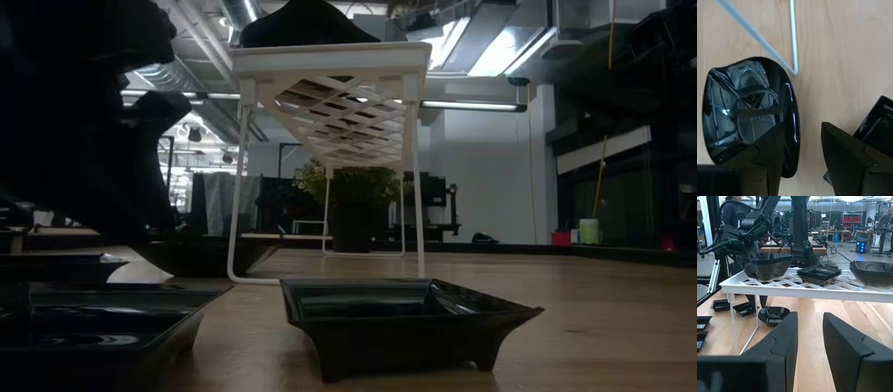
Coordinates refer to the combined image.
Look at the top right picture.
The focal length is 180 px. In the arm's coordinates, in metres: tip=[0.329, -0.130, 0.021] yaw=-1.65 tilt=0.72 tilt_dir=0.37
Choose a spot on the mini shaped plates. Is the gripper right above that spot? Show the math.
Mini shaped plates: at (750, 128)
Going straight down, the gripper lands at: (801, 132)
Error right in the picture ≈ -0.047 m
Error up in the picture ≈ 0.006 m
Picture right, in the arm's axes = (cos(yaw), sin(yaw)) = (cos(-1.65), sin(-1.65)) = (-0.079, -0.997)
Picture up, in the arm's axes = (-sin(yaw), cos(yaw)) = (0.997, -0.079)
Move = error right × picture right + error up × picture up = -0.047 × (-0.079, -0.997) + 0.006 × (0.997, -0.079) = (0.010, 0.046) m
New position = tip + move = (0.329, -0.130) + (0.010, 0.046) = (0.339, -0.084) m
Length of the move = √(0.010² + 0.046²) = 0.047 m
Lined up (within 0.02 m)? 0.047 ≥ 0.02, so no
